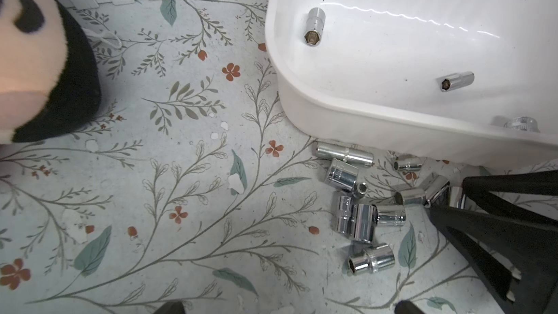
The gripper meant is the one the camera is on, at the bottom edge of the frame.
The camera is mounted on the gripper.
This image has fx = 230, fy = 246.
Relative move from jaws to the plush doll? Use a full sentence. Using the gripper's own axes, the move from the fingertips to the plush doll is 13.5 cm to the left, 8.2 cm up and 7.1 cm forward.
